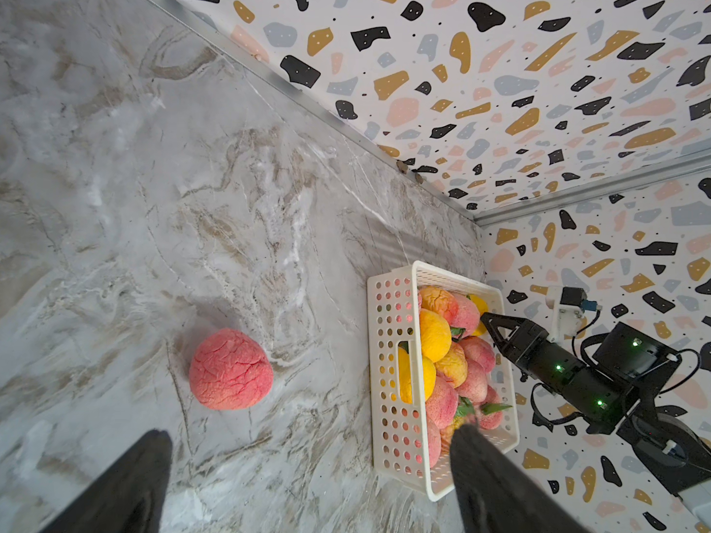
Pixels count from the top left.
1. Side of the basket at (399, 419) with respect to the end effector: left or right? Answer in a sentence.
In the photo, the basket at (399, 419) is found to the right of the gripper.
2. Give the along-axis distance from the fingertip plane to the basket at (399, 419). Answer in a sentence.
The along-axis distance from the fingertips to the basket at (399, 419) works out to 20.0 cm.
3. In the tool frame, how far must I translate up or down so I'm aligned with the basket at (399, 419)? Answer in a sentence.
The up/down move of the end effector in its own frame that lines it up with the basket at (399, 419) is 24.4 cm down.
